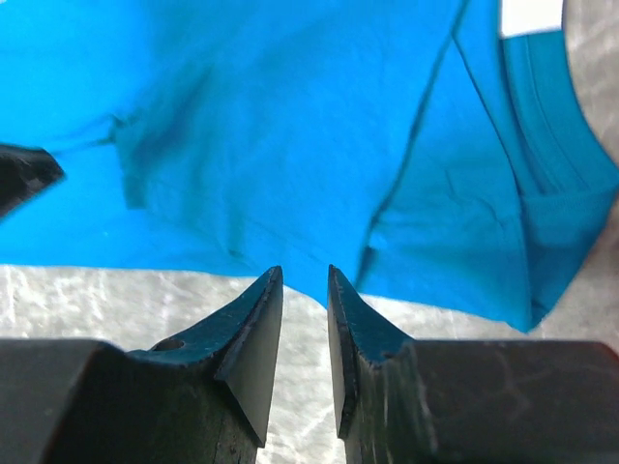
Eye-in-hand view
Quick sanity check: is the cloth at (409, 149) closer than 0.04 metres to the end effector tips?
no
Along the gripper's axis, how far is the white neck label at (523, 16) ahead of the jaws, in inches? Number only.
3.5
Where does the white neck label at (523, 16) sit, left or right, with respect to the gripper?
right
